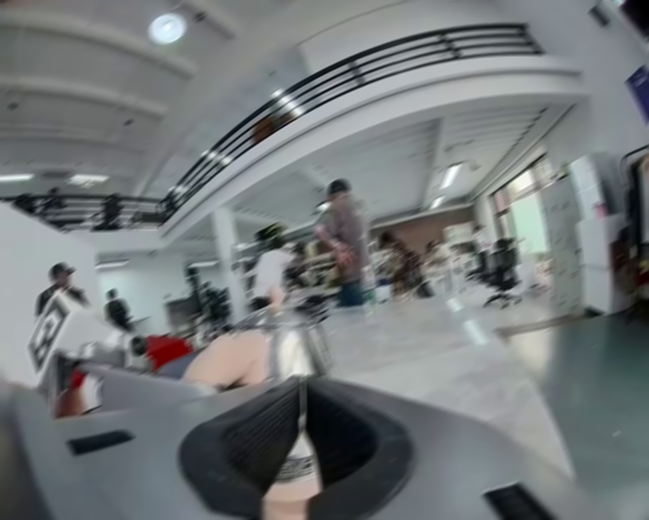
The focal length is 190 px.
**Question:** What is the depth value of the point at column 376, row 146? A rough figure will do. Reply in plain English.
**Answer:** Measured from the camera, the point at column 376, row 146 is 9 ft away.

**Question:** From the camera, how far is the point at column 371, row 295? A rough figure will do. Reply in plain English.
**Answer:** The estimated depth of the point at column 371, row 295 from the camera is 3 ft.

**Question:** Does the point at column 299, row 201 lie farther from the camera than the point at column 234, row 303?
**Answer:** yes

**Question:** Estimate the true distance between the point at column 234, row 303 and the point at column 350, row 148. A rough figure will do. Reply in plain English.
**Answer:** Measured point to point, the point at column 234, row 303 and the point at column 350, row 148 are 10 ft apart.

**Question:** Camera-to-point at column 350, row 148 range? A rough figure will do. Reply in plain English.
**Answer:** Relative to the camera, the point at column 350, row 148 sits at a depth of 9 ft.

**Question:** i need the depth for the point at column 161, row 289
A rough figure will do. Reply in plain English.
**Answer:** The camera is separated from the point at column 161, row 289 by 14 ft.

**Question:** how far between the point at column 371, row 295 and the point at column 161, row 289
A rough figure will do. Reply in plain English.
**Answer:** The point at column 161, row 289 lies at a distance from the point at column 371, row 295 of about 18 ft.

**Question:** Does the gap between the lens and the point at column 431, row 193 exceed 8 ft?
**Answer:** yes

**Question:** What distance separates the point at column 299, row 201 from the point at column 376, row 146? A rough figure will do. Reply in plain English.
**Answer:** A string stretched from the point at column 299, row 201 to the point at column 376, row 146 would measure 6 ft.

